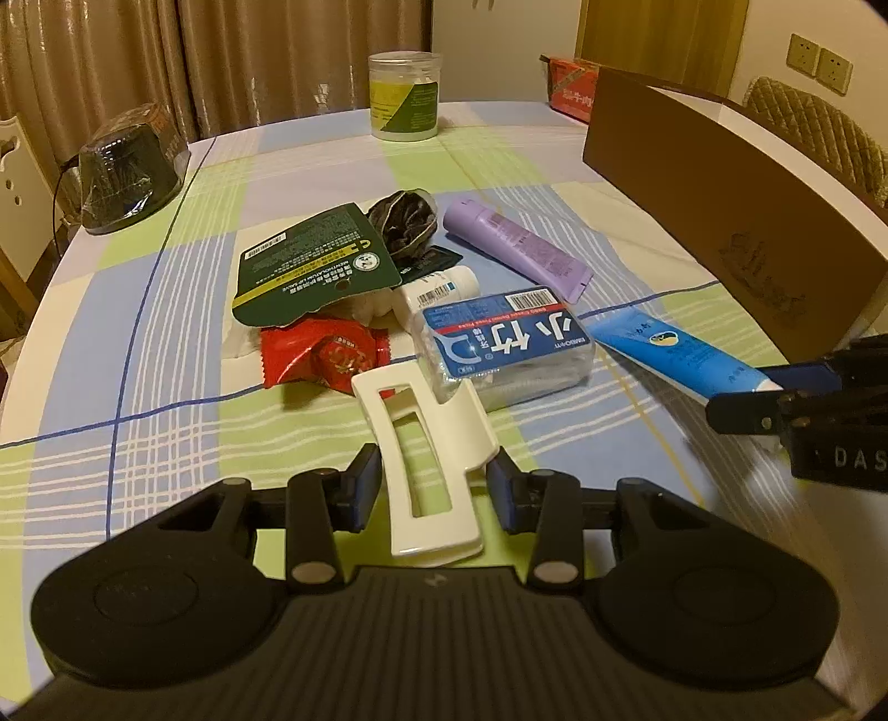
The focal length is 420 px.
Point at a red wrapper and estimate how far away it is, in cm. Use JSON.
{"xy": [325, 351], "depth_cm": 19.4}
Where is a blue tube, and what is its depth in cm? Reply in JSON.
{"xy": [698, 369], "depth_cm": 17.3}
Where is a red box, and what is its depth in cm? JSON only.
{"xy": [571, 81], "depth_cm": 47.9}
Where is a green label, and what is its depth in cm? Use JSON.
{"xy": [331, 256], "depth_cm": 22.1}
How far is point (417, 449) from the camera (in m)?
0.166
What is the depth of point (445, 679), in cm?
4.0
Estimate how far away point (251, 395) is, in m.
0.204
